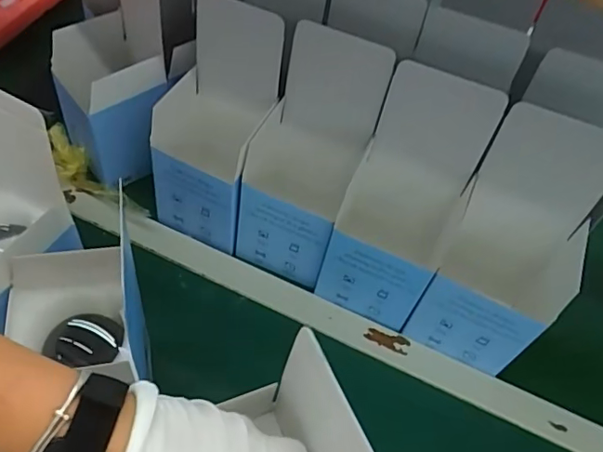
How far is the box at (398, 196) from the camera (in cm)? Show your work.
Edges: (457, 76), (361, 315)
True size ≈ 25.7 cm
Size in the image = sqrt((457 - 361)^2 + (315 - 76)^2) = 258 px
Focal length ≈ 530 px
Depth = focal length * true size / size in the image = 530 * 25.7 / 258 = 52.8 cm
